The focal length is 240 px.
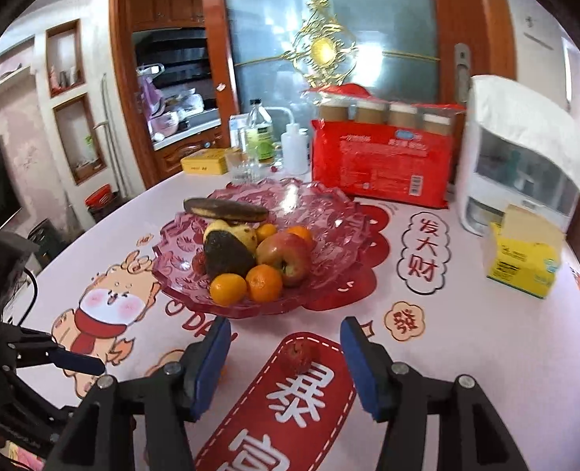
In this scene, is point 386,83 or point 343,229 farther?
point 386,83

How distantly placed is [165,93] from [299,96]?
1.68m

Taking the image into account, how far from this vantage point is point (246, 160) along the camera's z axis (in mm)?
618

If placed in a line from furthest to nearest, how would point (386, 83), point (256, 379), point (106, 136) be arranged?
1. point (106, 136)
2. point (386, 83)
3. point (256, 379)

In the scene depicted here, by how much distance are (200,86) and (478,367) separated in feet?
8.47

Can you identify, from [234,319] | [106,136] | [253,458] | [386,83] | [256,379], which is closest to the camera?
[253,458]

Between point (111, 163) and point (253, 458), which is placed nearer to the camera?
point (253, 458)

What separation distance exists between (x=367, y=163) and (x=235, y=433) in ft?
1.51

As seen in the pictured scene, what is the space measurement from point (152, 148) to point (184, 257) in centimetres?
125.2

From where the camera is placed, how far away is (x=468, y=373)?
17.3 cm

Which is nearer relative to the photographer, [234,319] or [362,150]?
[234,319]

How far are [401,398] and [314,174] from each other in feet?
1.59

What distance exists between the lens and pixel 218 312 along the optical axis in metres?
0.19

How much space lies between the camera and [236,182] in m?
0.59

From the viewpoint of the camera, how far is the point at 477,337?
20.5 cm

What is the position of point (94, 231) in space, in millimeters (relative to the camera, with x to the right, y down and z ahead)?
(-527, -26, 495)

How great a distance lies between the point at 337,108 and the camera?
1.333 feet

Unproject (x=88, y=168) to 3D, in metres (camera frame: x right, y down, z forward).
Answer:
(-1.420, -0.526, 1.218)

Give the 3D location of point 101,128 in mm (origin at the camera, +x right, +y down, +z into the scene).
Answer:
(-1223, -746, 1111)

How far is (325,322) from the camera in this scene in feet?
0.83

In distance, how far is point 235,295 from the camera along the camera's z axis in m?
0.22

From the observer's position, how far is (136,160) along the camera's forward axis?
118.8 cm
